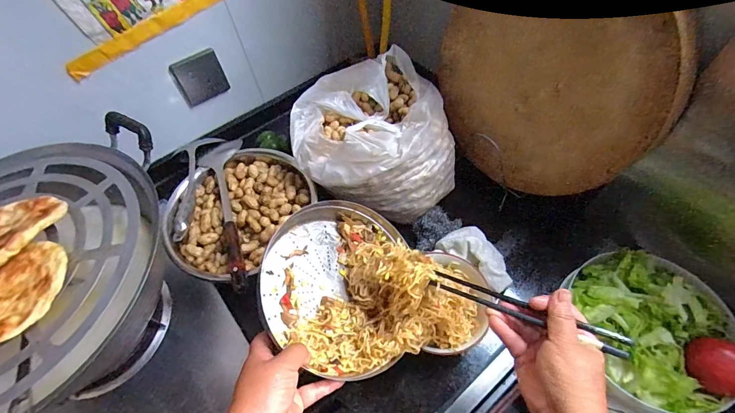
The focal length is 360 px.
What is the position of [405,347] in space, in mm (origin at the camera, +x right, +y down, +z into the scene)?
(46, 171, 429)

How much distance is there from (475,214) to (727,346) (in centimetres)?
36.3

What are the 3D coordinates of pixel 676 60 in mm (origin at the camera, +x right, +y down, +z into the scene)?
(330, -156, 379)

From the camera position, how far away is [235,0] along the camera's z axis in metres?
0.609

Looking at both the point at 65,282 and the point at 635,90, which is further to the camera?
the point at 635,90

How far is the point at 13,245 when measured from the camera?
0.374m

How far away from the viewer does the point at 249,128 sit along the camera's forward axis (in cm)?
78.0

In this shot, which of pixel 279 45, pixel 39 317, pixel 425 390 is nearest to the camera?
pixel 39 317

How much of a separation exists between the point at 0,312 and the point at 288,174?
1.255ft

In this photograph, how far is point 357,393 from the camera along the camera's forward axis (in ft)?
1.680

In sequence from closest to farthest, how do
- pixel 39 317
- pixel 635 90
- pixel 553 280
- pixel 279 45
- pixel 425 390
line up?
pixel 39 317, pixel 635 90, pixel 425 390, pixel 553 280, pixel 279 45

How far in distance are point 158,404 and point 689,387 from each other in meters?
0.706

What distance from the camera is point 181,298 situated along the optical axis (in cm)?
57.1

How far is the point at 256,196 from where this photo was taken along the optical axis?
57.8cm

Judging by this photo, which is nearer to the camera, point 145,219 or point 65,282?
point 65,282

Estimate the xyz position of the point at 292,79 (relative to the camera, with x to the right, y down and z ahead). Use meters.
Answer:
(-0.166, -0.280, 0.782)

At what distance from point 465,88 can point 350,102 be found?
19.7cm

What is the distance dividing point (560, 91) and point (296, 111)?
0.390 metres

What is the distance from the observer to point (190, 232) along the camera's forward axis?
540 millimetres

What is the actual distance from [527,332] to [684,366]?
26.9cm

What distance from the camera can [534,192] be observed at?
1.937ft

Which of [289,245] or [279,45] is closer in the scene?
[289,245]

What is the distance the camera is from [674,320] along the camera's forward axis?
1.537ft
